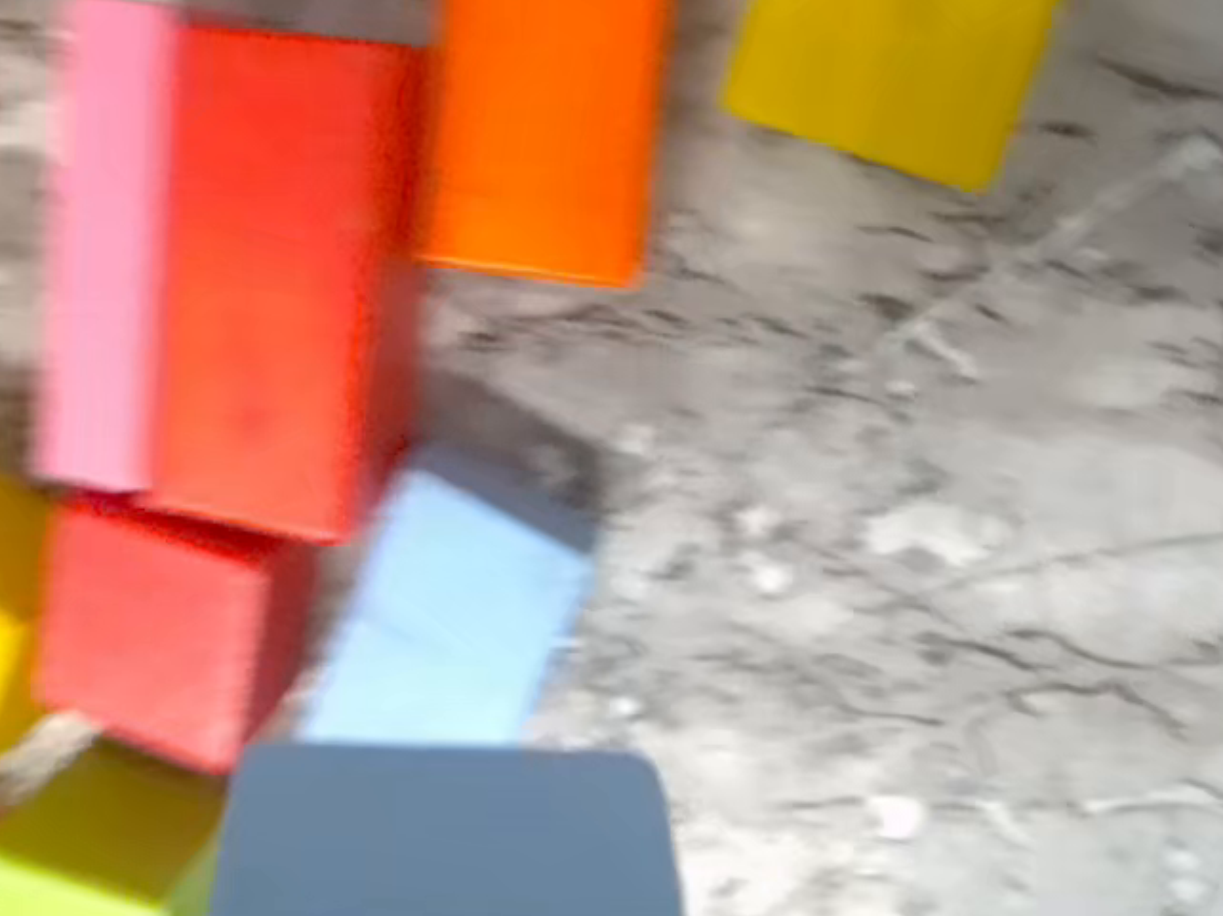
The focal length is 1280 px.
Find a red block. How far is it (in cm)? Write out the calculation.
Location: (176, 606)
Edges: (138, 748), (192, 520)
Size in pixels = √((192 - 138)² + (748 - 520)²) = 234 px
Actual size ≈ 3.1 cm
Distance from the camera = focal length × actual size / size in pixels = 1280 × 3.1 / 234 = 17.0 cm
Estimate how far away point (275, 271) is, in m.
0.161
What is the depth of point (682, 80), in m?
0.173
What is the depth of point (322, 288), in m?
0.160
